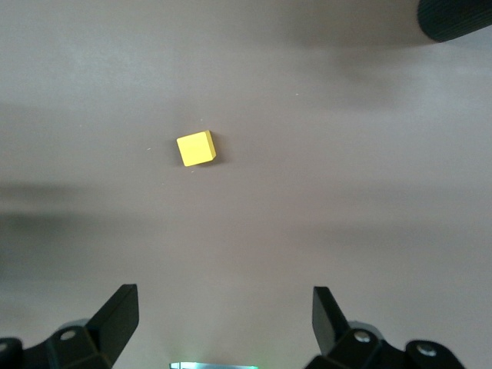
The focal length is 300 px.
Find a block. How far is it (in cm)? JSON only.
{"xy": [197, 149], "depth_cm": 49.3}
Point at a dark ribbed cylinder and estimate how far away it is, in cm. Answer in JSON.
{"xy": [444, 19], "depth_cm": 42.5}
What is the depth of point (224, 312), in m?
0.617
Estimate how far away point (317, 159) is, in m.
0.539
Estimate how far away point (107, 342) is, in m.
0.117
